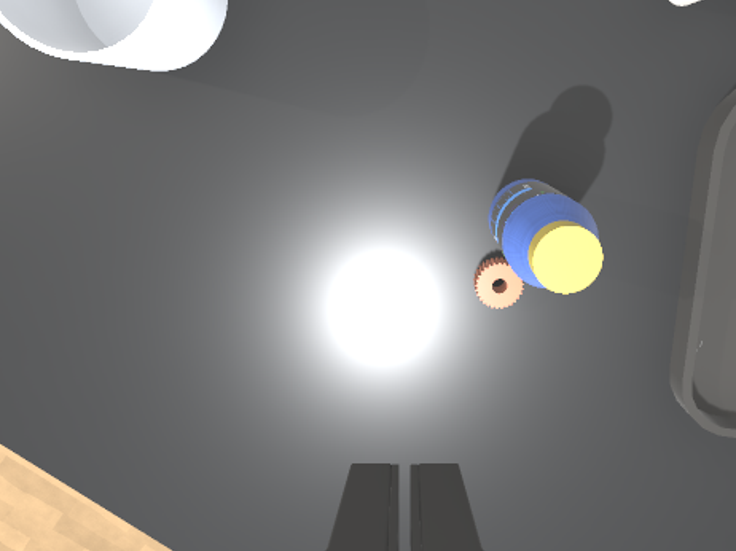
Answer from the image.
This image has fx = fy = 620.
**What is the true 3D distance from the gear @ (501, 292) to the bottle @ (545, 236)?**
11.3 centimeters

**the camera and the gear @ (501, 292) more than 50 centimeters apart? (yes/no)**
no

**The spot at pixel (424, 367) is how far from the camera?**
40.0 centimeters

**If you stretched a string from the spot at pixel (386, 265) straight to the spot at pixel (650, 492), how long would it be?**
24.5 centimeters

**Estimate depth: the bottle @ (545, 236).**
26.0 centimeters

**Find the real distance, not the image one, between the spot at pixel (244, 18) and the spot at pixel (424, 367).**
23.1 centimeters

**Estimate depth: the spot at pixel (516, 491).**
41.8 centimeters

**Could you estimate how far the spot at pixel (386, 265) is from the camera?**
38.4 centimeters

